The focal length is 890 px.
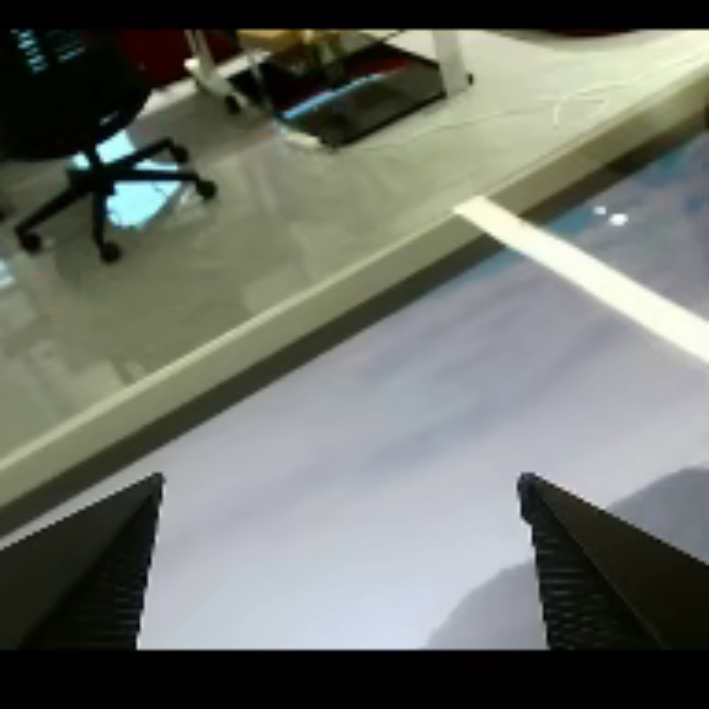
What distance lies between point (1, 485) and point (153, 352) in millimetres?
222

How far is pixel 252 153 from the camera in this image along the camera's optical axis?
1329 mm

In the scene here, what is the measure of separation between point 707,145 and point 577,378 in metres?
0.374

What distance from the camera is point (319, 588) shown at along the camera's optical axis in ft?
2.261

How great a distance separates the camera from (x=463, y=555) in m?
0.673

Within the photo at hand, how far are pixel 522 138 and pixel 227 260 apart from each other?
398 millimetres

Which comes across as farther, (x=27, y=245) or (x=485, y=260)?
(x=27, y=245)

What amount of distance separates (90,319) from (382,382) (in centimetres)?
44.2

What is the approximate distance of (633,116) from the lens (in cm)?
107.1

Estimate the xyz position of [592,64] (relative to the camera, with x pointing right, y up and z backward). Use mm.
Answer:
(321, 391, -1209)

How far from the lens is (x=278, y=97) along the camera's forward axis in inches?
57.41

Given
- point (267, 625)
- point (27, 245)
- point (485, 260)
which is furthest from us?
point (27, 245)

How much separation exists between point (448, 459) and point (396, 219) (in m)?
0.398

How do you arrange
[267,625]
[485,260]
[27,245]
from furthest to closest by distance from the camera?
[27,245]
[485,260]
[267,625]

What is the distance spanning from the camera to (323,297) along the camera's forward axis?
95.1 cm

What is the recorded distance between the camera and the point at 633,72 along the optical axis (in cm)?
115.6

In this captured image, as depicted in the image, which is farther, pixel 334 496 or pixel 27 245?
pixel 27 245

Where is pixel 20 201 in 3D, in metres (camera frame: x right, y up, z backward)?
(-0.565, 0.260, -1.479)

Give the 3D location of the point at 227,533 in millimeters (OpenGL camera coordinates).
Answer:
(-109, -154, -758)

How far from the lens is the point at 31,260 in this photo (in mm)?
1281

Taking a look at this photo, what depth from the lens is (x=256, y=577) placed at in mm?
714

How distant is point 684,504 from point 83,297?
0.797 m

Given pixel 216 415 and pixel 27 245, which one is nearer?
pixel 216 415
